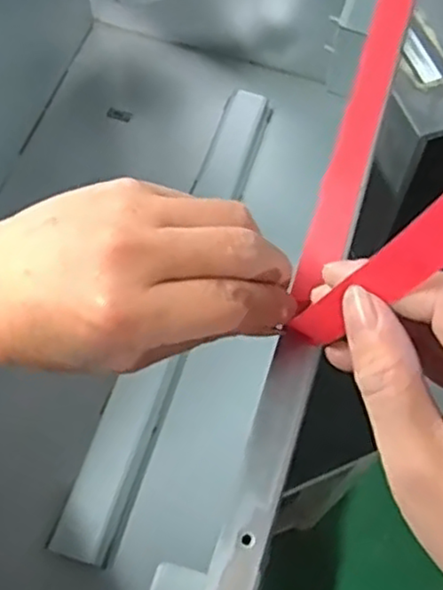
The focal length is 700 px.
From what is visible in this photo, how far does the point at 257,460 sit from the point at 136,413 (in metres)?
0.307

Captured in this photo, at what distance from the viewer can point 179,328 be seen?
219 mm

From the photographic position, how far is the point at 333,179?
28.2cm

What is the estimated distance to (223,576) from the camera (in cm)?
22.7

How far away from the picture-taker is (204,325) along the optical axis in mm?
223

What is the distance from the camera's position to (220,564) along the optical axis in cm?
22.8

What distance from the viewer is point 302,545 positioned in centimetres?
118.7

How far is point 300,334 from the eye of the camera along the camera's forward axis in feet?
0.843

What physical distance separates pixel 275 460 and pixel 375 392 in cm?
5.4

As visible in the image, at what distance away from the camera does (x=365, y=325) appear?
21.0 centimetres

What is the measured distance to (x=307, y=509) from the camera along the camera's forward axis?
1.137 m

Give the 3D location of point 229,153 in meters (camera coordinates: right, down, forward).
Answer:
(0.008, -0.135, 0.654)

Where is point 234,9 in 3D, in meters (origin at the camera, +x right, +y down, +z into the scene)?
(0.013, -0.277, 0.660)

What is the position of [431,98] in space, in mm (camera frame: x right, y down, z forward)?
(294, -274, 942)

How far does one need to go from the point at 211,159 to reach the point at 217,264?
1.467 feet
